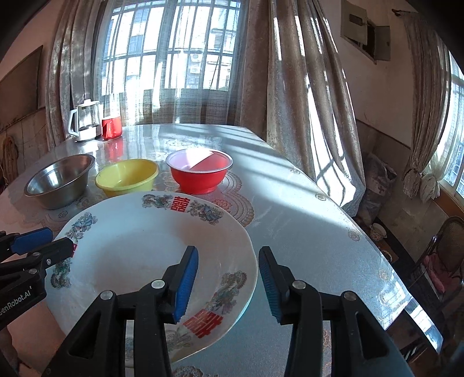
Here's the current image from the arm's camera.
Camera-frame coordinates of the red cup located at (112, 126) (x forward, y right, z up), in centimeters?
(52.2, -43.6, 28.8)

